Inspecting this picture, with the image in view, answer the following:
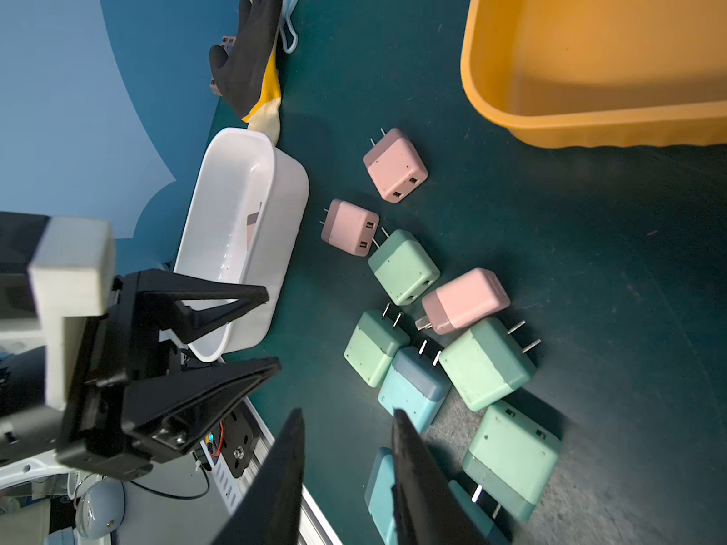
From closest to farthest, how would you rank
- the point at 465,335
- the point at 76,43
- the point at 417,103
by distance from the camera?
the point at 465,335 < the point at 417,103 < the point at 76,43

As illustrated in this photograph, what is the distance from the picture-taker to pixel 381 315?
27.5 cm

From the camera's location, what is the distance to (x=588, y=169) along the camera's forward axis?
0.668ft

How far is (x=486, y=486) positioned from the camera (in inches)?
7.93

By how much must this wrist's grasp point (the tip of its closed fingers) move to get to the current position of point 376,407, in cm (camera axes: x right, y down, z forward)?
(1.3, 6.4, 18.2)

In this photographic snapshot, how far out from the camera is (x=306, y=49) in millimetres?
374

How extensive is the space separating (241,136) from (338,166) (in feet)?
0.47

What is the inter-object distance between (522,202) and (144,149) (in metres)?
0.57

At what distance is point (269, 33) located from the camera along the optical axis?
36.9 centimetres

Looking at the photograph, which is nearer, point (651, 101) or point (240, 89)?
point (651, 101)

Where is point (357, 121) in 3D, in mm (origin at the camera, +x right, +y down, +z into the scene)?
(-7, -149, 317)

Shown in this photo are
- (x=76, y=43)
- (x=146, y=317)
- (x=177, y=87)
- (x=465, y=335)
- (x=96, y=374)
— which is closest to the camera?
(x=96, y=374)

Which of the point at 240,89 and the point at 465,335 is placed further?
the point at 240,89

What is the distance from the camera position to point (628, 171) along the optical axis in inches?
7.58

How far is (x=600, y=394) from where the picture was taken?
0.637 feet

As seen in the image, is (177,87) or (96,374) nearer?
(96,374)

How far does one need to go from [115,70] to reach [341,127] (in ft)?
1.27

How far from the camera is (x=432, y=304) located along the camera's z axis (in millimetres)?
227

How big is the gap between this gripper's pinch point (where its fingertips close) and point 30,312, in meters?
0.13

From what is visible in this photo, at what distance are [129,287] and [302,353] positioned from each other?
19.3cm

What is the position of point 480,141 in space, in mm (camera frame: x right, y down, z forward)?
(91, -96, 243)

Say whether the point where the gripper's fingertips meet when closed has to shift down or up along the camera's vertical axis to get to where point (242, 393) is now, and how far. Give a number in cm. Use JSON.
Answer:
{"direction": "down", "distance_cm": 2.1}

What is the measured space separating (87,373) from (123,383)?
0.02m

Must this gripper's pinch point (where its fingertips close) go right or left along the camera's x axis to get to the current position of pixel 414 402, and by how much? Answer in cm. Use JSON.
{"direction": "right", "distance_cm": 3.9}

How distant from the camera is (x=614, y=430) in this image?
19.0cm

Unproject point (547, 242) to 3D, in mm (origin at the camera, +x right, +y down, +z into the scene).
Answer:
(122, -19, 214)

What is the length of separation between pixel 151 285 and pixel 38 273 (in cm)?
8.7
